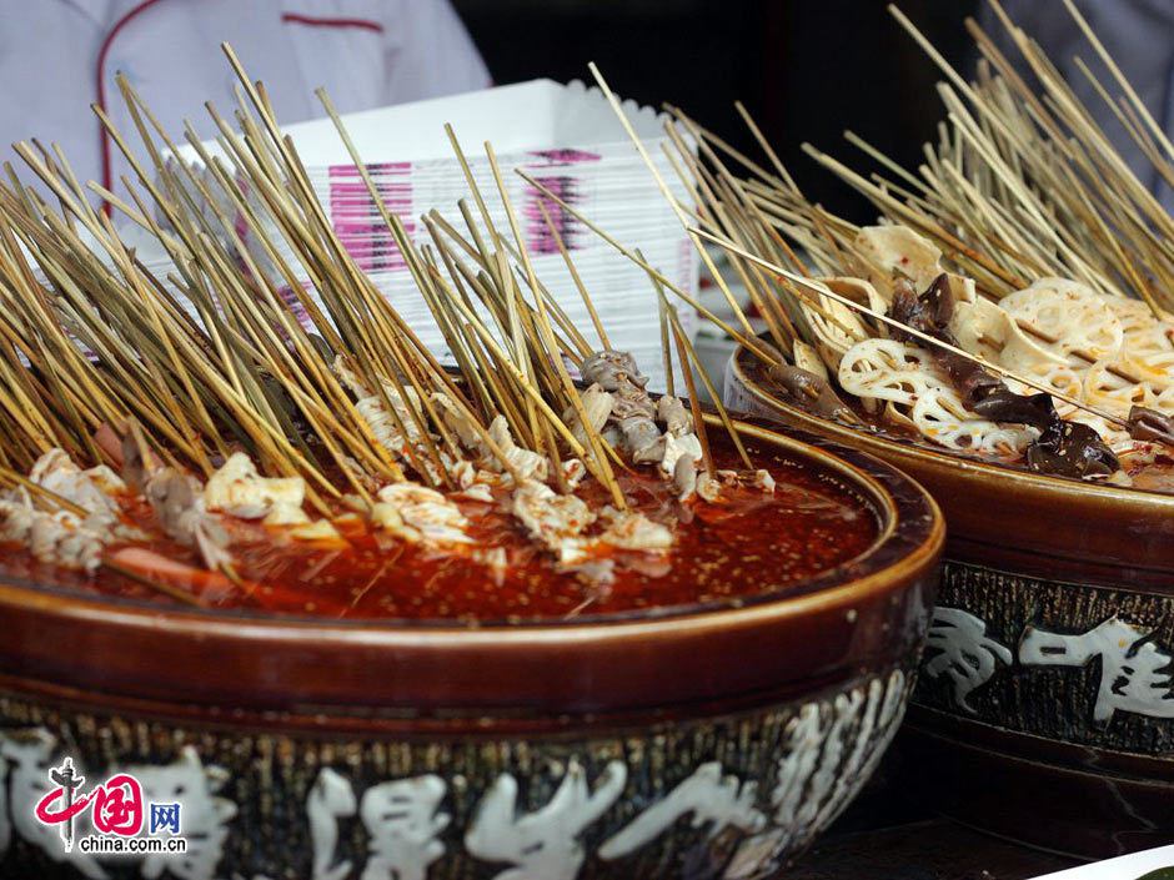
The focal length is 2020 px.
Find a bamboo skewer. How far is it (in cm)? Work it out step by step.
Location: (907, 327)
Edges: (693, 230), (1128, 425)
Span in pixels = sqrt((1128 - 693)^2 + (425 - 230)^2) = 477 px
True span: about 21.5 cm
Depth = focal length * true span / span in pixels = 2020 * 21.5 / 477 = 91.0 cm
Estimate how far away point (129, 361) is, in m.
0.859
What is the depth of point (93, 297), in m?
0.877
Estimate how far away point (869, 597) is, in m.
0.705
